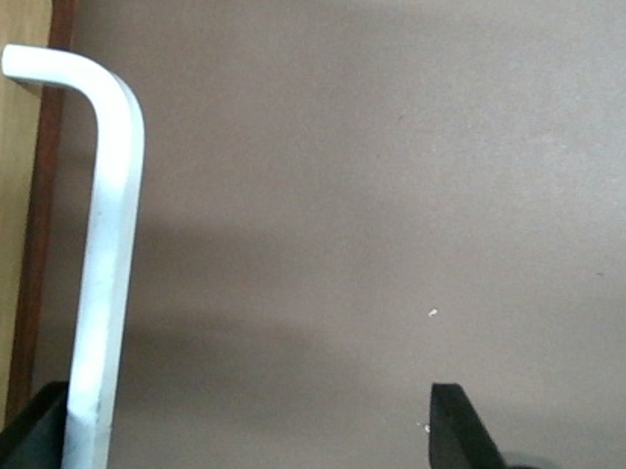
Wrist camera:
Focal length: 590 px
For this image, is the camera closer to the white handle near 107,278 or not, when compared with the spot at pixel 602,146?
yes
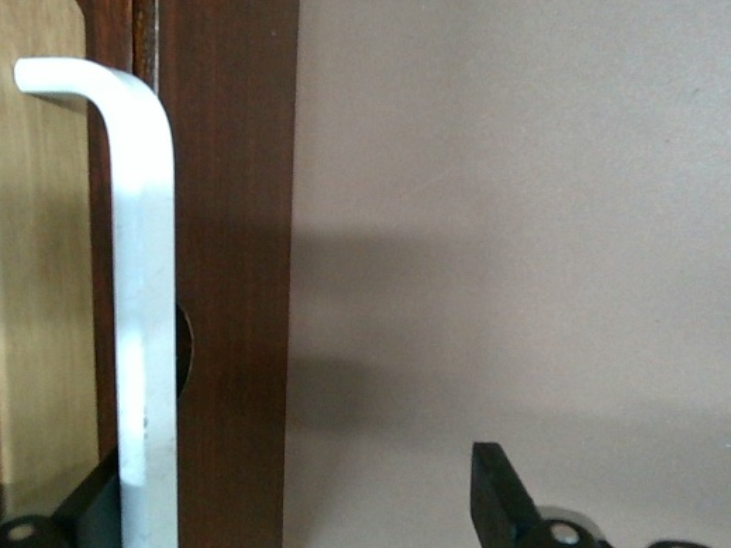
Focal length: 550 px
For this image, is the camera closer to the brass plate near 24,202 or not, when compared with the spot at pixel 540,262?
yes
